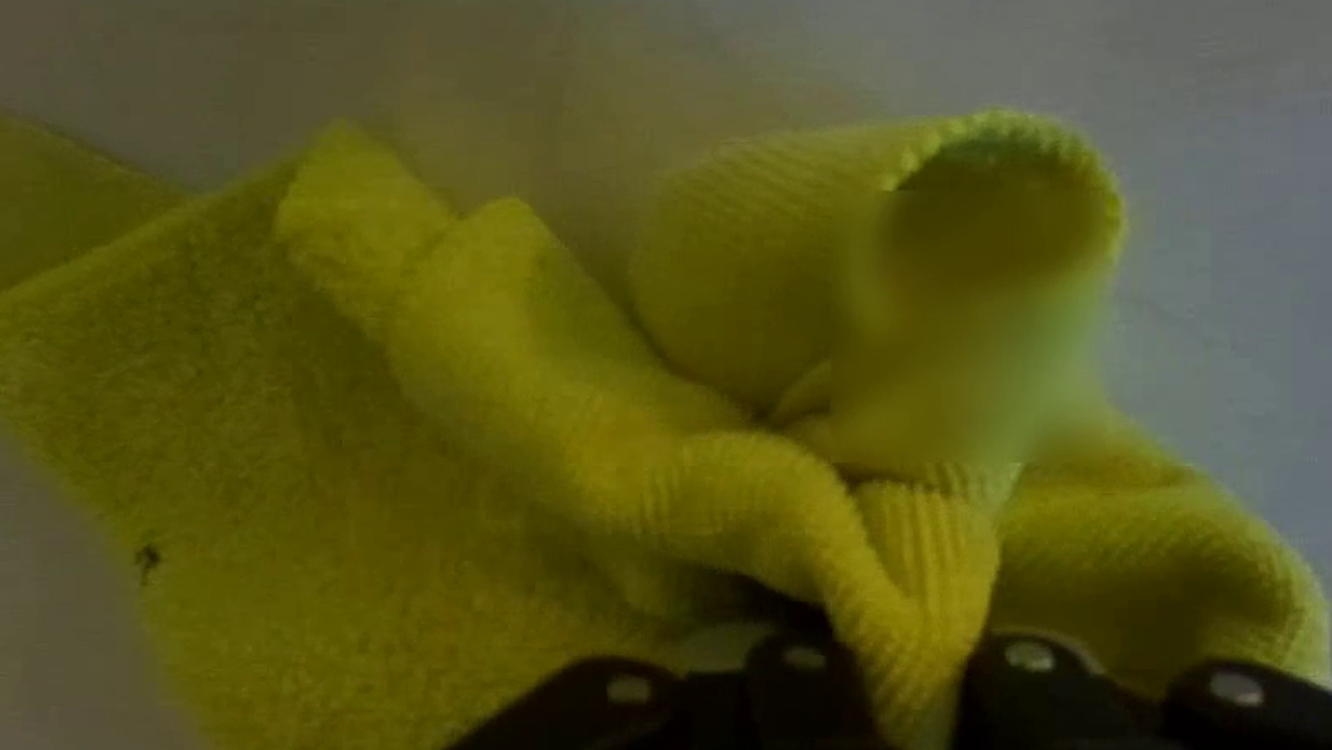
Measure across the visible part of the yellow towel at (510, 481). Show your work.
Real size ≈ 18.1 cm
Edges: (65, 482), (1204, 480)
Size in pixels = √((1204 − 65)² + (482 − 480)²) = 1139 px
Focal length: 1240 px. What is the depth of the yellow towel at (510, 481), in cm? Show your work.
Distance = focal length × real size / size in pixels = 1240 × 18.1 / 1139 = 19.7 cm
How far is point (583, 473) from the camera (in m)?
0.160
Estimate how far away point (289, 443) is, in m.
0.205
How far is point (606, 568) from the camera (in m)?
0.175
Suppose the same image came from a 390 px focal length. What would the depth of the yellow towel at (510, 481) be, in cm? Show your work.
Distance = focal length × real size / size in pixels = 390 × 18.1 / 1139 = 6.2 cm
